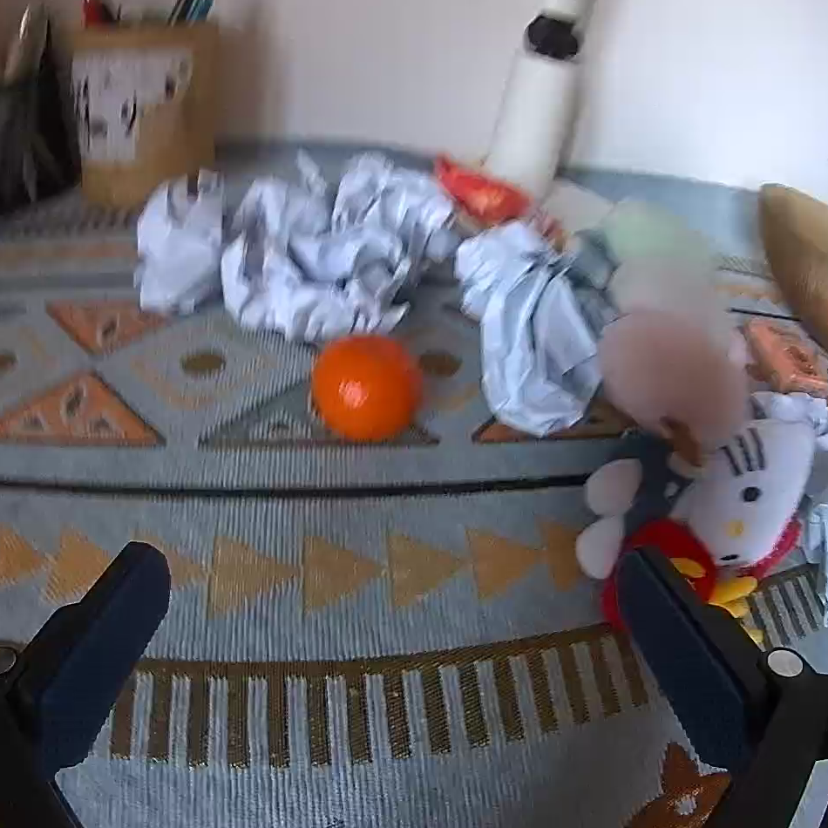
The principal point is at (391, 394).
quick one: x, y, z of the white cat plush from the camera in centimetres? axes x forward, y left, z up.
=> (14.5, -11.3, -3.0)
